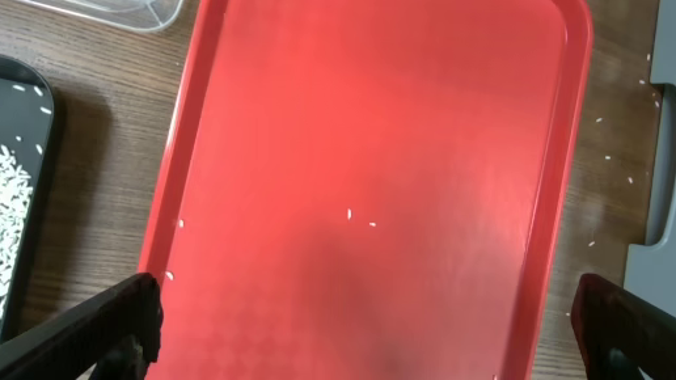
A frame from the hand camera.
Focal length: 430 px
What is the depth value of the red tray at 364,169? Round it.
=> roughly 31 cm
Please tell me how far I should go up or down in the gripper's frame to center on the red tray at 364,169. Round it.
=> down 8 cm
